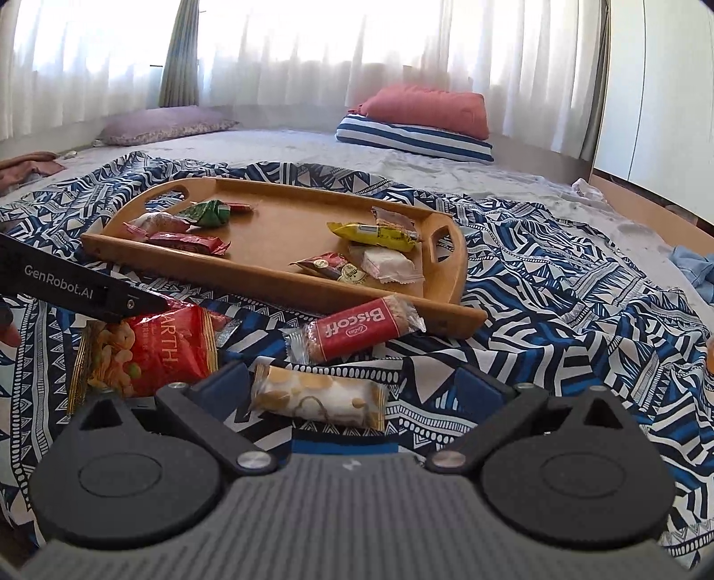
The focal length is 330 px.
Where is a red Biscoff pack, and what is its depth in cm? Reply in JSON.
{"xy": [357, 330], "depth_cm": 19.4}
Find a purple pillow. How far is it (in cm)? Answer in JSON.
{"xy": [165, 125], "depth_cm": 117.2}
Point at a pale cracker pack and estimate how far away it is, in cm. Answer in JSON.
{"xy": [319, 399], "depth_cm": 14.8}
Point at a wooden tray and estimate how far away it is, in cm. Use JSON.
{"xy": [286, 290], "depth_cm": 23.0}
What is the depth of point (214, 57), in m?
1.41
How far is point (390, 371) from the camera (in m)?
0.18
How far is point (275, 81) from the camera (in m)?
1.47
